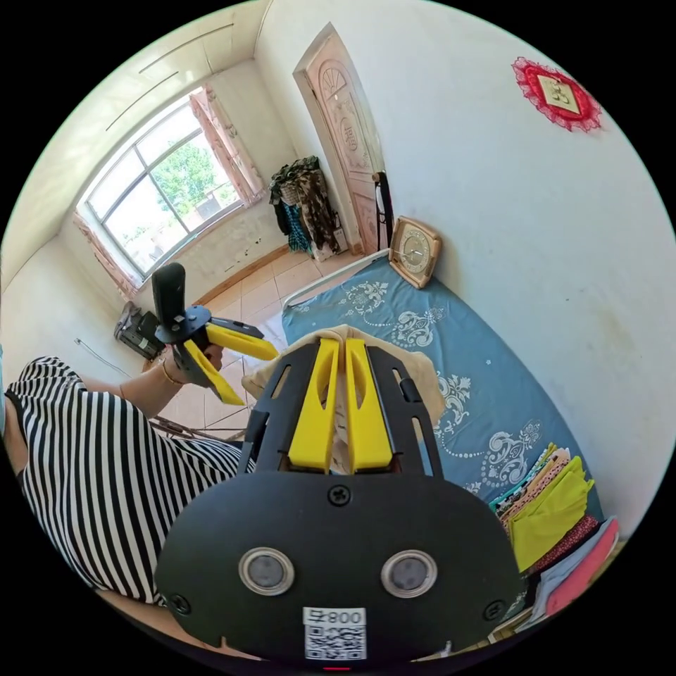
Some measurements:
Q: depth from camera for the spot at pixel (515, 328)
A: 0.13 metres
B: 0.22 metres
C: 0.68 metres
D: 0.39 metres
A: C
Q: depth from camera for the spot at pixel (251, 293)
A: 1.37 metres
B: 2.71 metres
C: 5.38 metres
D: 0.69 metres
A: B
Q: depth from camera for the spot at pixel (227, 411)
A: 5.28 metres
B: 2.99 metres
C: 1.69 metres
D: 0.96 metres
A: C
Q: depth from camera for the spot at pixel (334, 247)
A: 1.21 metres
B: 2.41 metres
C: 4.80 metres
A: B
